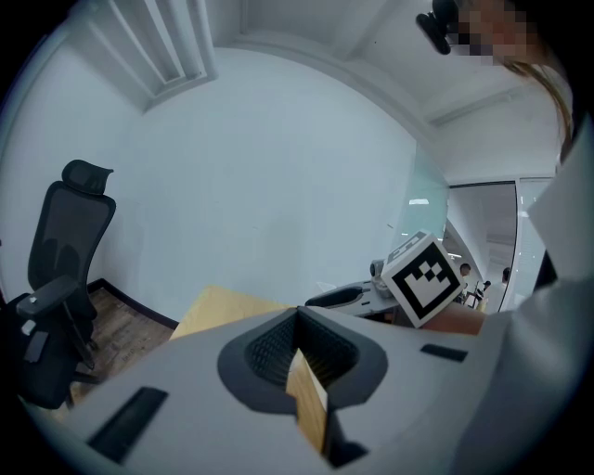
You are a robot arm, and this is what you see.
I wonder if point x=274, y=152 is further away from the camera than point x=374, y=289. Yes.
Which one is closer to the lens, point x=361, y=244 or point x=249, y=274, in this image? Answer in a sentence. Comparing point x=361, y=244 and point x=249, y=274, the smaller distance from the camera belongs to point x=249, y=274.
Depth-wise, point x=357, y=153 or point x=237, y=120: which comes first? Answer in a sentence. Between point x=357, y=153 and point x=237, y=120, the one that comes first in depth is point x=237, y=120.
I'd like the distance from the camera to point x=359, y=137. Answer in a sentence. The range from the camera to point x=359, y=137 is 96.8 cm.
I'm wondering how far point x=357, y=153 is from point x=374, y=289. Answer in a sentence. As the crow flies, point x=374, y=289 to point x=357, y=153 is 117.1 cm.
